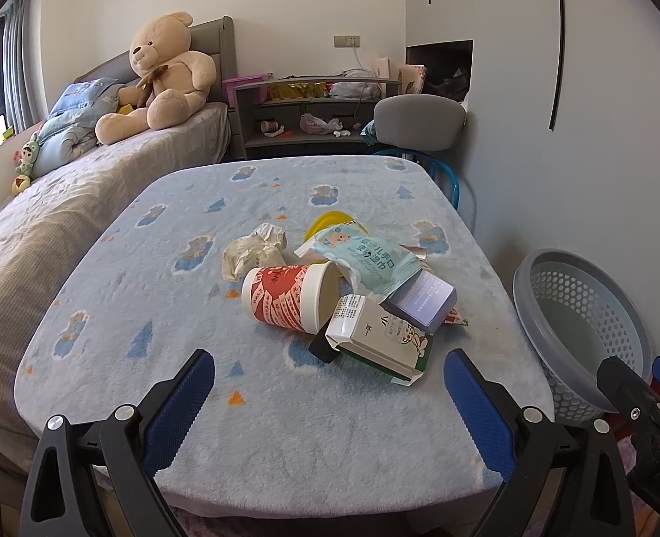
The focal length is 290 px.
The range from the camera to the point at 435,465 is 17 centimetres.
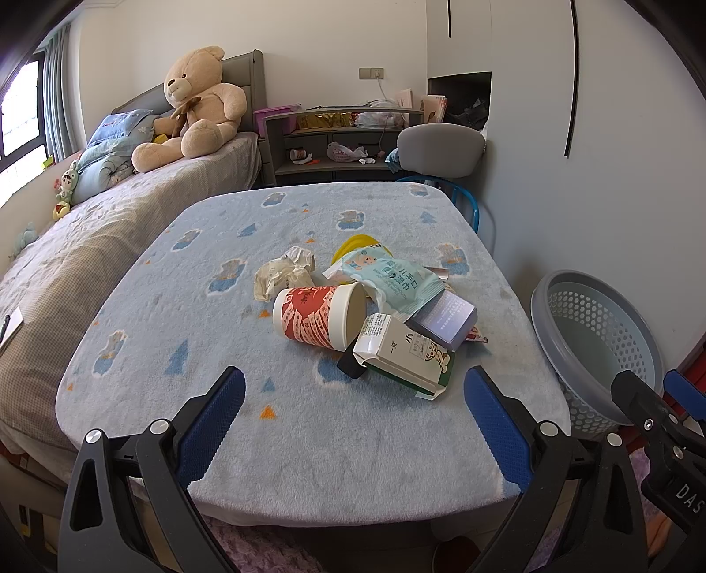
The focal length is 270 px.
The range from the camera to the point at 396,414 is 22 centimetres.
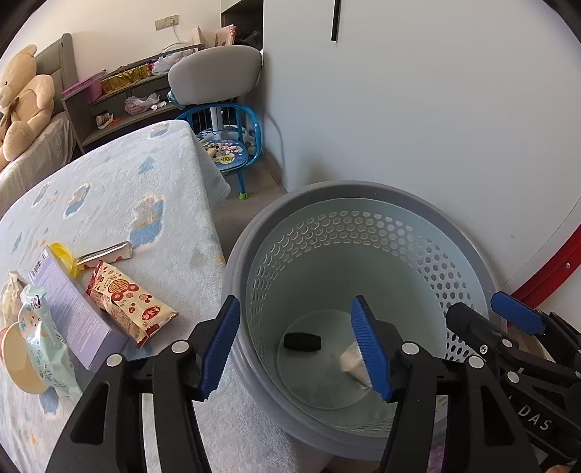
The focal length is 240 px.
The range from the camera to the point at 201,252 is 21 centimetres.
